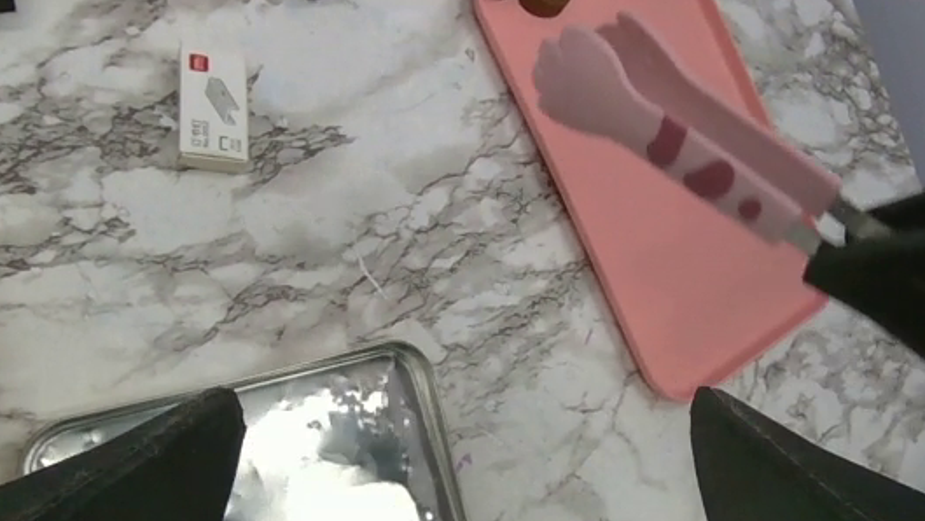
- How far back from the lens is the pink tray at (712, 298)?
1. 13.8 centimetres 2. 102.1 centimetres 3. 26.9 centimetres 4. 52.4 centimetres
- 4
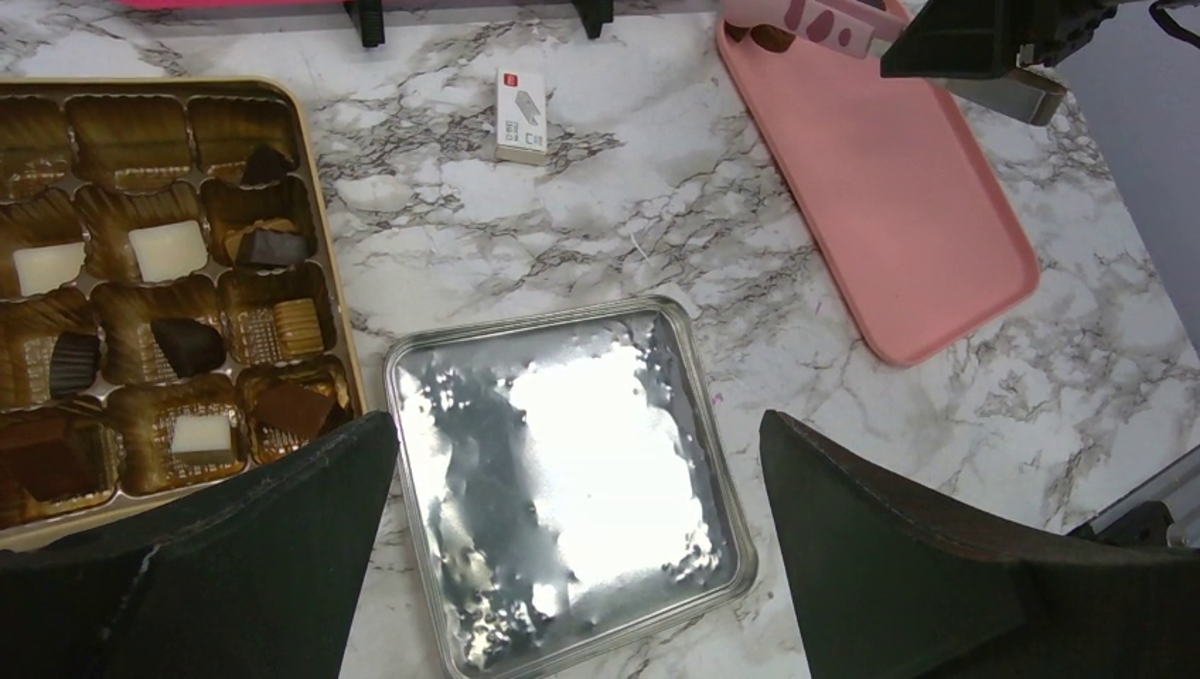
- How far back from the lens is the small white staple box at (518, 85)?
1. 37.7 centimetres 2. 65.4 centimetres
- 1
